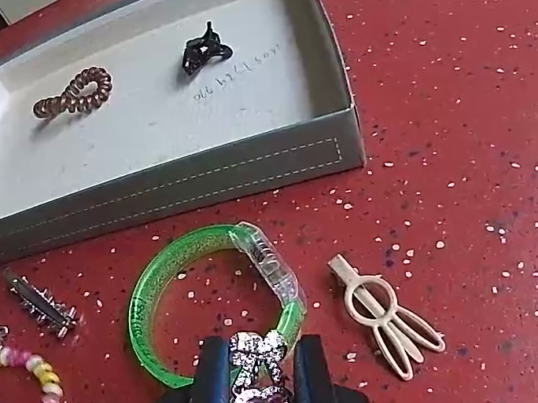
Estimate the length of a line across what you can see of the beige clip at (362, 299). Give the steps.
Actual span ≈ 5.1 cm
Endpoints: (328, 265), (423, 360)
Span in pixels = √((423 − 328)² + (360 − 265)²) = 134 px
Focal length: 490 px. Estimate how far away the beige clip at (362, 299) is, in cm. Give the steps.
Distance = focal length × actual span / span in pixels = 490 × 5.1 / 134 = 18.6 cm
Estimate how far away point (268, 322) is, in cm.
19.3
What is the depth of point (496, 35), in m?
0.247
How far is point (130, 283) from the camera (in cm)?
22.7
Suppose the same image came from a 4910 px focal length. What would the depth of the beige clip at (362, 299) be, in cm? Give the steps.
Distance = focal length × actual span / span in pixels = 4910 × 5.1 / 134 = 186.9 cm
